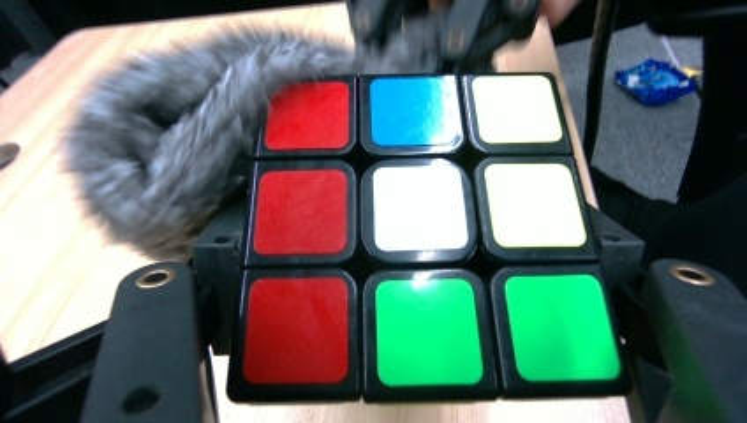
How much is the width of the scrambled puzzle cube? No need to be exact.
That'd be about 65 millimetres.
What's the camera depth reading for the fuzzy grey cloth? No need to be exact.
Somewhere near 96 millimetres.
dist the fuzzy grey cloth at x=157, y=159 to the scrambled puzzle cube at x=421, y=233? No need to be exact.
They're about 70 millimetres apart.
